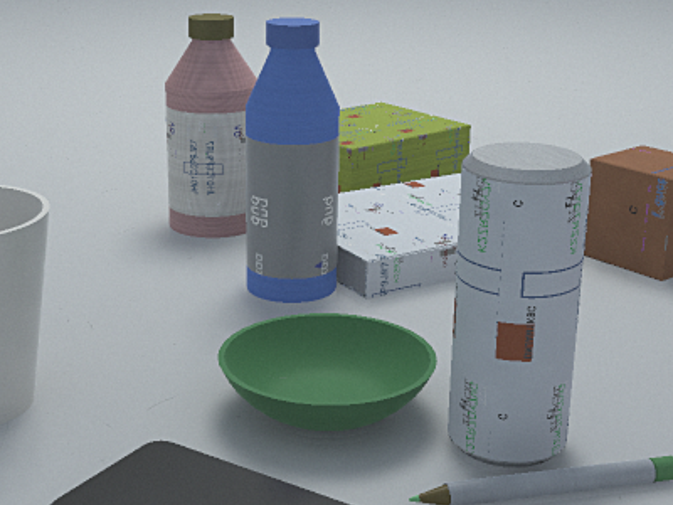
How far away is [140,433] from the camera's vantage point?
0.54 metres

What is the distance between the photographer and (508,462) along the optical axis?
0.51 meters

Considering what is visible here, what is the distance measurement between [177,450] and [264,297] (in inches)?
7.76

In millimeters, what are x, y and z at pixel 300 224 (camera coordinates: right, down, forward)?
(-21, -16, 677)

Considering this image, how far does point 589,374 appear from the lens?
0.61 meters

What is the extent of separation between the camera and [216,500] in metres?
0.47

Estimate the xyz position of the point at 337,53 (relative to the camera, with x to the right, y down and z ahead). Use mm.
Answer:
(1, -247, 1468)

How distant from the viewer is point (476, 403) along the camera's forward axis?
1.676ft

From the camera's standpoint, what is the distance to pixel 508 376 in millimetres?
500

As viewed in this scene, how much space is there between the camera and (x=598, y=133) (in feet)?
3.59

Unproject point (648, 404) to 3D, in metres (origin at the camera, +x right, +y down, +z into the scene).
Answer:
(0.151, 0.074, 0.578)

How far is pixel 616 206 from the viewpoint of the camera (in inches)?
29.52

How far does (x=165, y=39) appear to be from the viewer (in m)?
1.54
